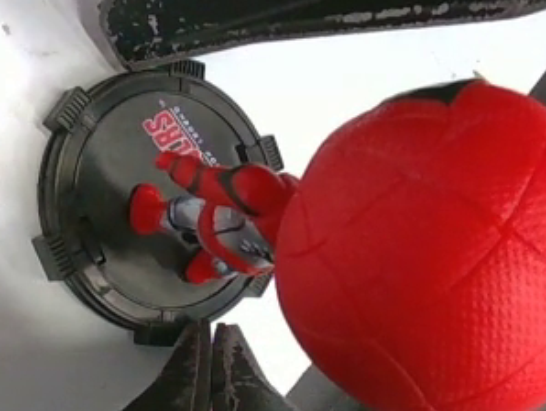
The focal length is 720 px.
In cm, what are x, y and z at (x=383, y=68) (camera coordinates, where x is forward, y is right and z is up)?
(19.8, 2.9, 3.6)

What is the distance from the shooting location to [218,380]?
10.8 centimetres

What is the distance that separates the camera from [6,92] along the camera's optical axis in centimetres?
13.0

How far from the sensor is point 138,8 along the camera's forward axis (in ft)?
0.435

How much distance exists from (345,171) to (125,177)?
0.069m

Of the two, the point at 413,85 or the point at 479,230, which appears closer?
the point at 479,230

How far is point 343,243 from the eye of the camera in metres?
0.081

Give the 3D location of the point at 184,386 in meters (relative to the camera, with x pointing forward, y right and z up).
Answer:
(0.103, -0.013, -0.027)

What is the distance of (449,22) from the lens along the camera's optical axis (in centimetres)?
11.5

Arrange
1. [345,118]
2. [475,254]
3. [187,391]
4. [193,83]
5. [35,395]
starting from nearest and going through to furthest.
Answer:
[475,254], [187,391], [35,395], [193,83], [345,118]

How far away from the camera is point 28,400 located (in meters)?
0.127

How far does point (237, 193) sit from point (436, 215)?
0.042 metres

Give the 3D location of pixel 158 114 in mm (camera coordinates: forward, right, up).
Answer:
(148, -24, 19)

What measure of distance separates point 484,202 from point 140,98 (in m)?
0.088

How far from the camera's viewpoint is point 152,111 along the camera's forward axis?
0.147 metres

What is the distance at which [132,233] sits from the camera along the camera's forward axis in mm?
142

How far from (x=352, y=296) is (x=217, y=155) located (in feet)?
0.268

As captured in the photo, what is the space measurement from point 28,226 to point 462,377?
0.086 metres

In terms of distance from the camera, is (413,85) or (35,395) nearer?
(35,395)

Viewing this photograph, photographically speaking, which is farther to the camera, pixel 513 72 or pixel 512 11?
pixel 513 72

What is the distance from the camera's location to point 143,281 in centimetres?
14.2

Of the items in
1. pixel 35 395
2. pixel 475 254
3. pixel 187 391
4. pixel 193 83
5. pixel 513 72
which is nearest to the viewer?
pixel 475 254

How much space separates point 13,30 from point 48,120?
0.018 m
